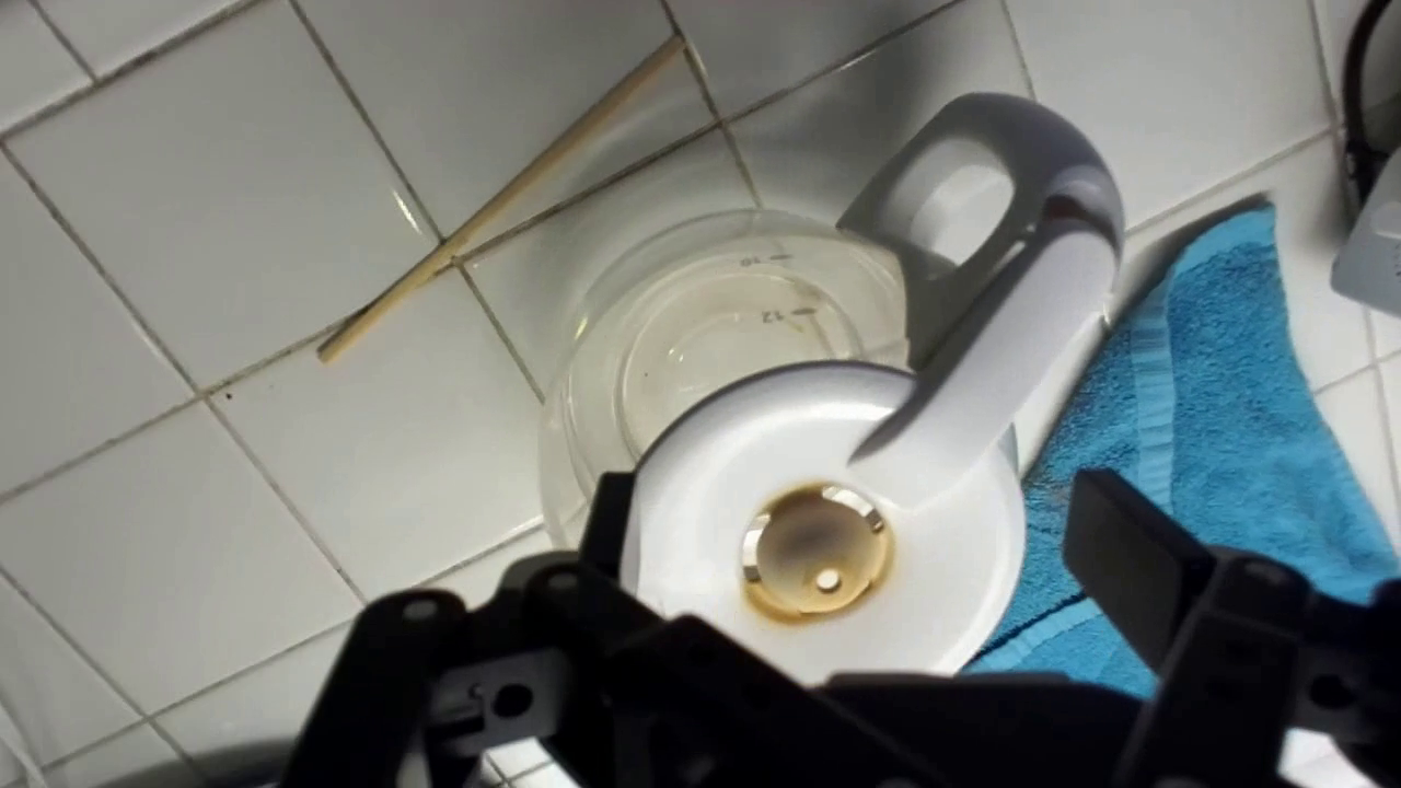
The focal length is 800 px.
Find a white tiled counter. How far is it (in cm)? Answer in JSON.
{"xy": [405, 493], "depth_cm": 33.0}
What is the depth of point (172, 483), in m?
0.319
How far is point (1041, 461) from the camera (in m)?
0.350
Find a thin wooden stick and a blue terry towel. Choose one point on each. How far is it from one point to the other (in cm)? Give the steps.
Thin wooden stick: pixel (504, 201), depth ≈ 29.2 cm
Blue terry towel: pixel (1215, 395), depth ≈ 33.9 cm
Difference in the image plane ≈ 29.7 cm
Depth difference = 33.9 − 29.2 = 4.7 cm
Distance = √(difference in the image plane² + depth difference²) = √(29.7² + 4.7²) = 30.1 cm
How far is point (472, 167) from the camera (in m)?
0.288
